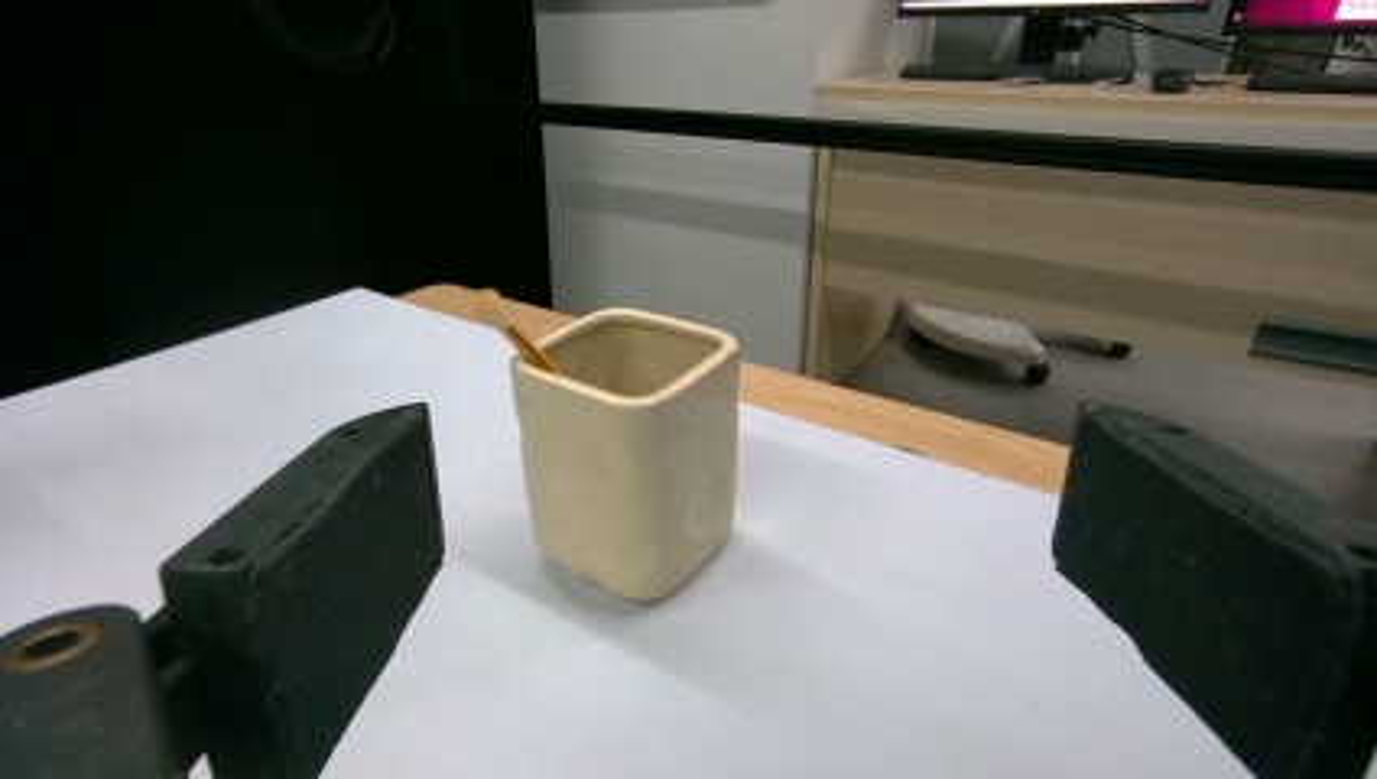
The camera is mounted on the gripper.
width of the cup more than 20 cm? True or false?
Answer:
false
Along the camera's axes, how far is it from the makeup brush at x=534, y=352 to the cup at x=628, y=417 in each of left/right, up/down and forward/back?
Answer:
4 cm right, 3 cm down, 4 cm back
